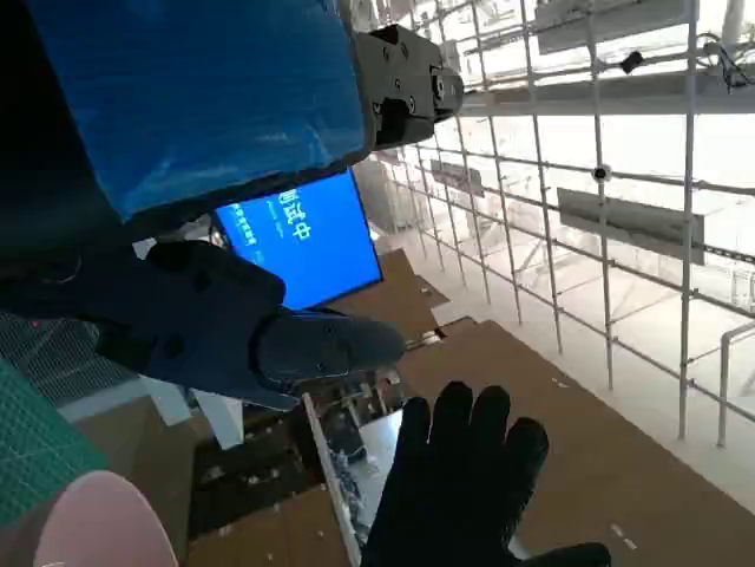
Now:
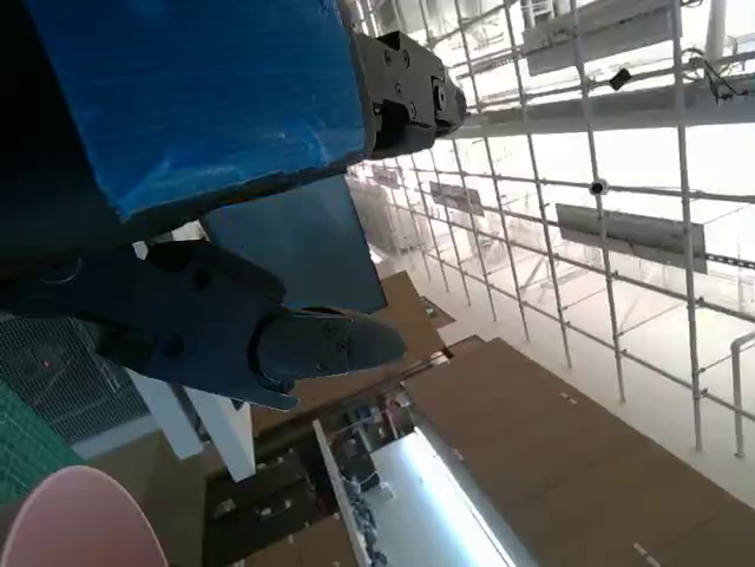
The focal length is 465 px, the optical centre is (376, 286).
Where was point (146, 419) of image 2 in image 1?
[135, 384]
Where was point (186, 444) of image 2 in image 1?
[176, 412]
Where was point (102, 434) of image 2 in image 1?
[90, 397]
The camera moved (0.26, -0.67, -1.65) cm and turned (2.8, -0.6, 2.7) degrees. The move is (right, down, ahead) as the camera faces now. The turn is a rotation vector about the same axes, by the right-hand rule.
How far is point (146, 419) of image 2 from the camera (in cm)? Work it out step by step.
Match in image 1: (135, 384)
Lens distortion: small
Without the rotation = (135, 384) rotated by (-2.8, 0.6, -2.7) degrees = (144, 419)
Parallax in x = 144 - 146 = -2 px, too small to triangulate
Estimated depth ≈ 128.4 cm
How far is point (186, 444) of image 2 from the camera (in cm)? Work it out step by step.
Match in image 1: (176, 412)
Lens distortion: small
Without the rotation = (176, 412) rotated by (-2.8, 0.6, -2.7) degrees = (186, 445)
Parallax in y = 445 - 444 = 1 px, too small to triangulate
Estimated depth ≈ 105.9 cm
